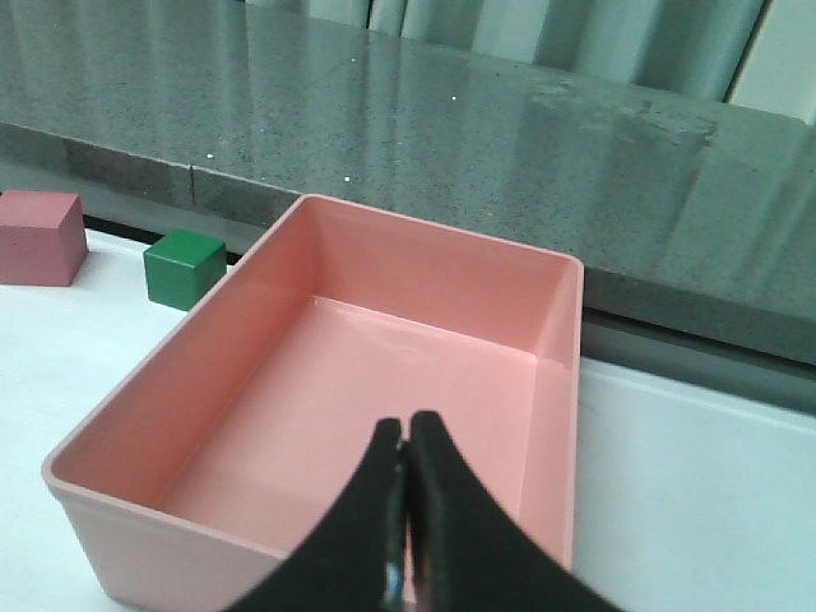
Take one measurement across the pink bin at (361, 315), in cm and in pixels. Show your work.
Physical span ≈ 25.9 cm
Edge pixels: (102, 402), (575, 402)
Span in the image = 575 − 102 = 473 px
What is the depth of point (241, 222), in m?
0.578
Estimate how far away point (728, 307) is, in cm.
50.4
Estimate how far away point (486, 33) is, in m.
1.080
